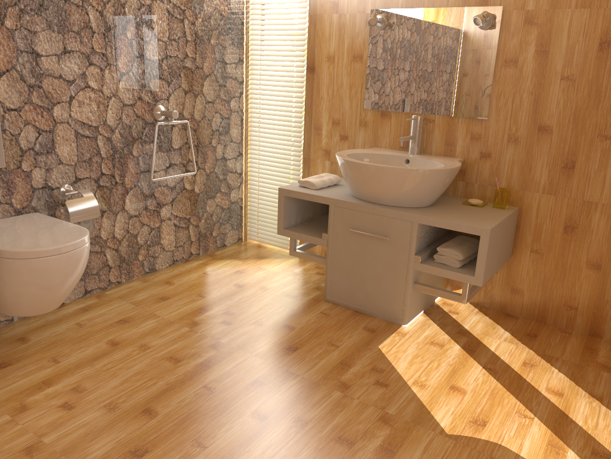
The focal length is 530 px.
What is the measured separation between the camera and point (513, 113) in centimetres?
257

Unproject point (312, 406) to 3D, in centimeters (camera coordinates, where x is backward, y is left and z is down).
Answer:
(-196, -3, 65)

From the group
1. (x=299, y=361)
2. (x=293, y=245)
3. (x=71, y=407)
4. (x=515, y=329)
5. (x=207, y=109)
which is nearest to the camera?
(x=71, y=407)

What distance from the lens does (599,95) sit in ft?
7.70

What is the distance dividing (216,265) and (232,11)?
1.55 m

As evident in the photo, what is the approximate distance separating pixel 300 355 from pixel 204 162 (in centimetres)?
148

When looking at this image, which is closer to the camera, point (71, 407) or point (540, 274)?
point (71, 407)

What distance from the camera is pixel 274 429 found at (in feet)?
5.99

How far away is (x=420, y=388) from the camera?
210 cm

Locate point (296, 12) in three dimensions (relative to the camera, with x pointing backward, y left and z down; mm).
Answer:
(-3134, 55, -1284)

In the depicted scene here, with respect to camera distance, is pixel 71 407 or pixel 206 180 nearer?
pixel 71 407

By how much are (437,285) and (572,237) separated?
71cm

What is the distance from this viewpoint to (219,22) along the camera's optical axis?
3.13 metres

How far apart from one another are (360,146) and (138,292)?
149 centimetres

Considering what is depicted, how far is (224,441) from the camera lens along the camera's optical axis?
1756 mm

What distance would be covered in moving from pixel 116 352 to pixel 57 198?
80 cm

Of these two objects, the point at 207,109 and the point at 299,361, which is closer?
the point at 299,361

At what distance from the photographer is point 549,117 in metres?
2.48

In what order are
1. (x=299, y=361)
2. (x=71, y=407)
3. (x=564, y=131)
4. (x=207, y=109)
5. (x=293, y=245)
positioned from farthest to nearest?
(x=207, y=109), (x=293, y=245), (x=564, y=131), (x=299, y=361), (x=71, y=407)

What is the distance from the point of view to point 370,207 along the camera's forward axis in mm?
2563

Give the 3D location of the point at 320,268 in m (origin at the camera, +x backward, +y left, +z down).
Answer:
(-3.32, -0.10, 0.24)

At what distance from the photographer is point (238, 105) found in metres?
3.41

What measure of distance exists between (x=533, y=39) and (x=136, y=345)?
7.45ft
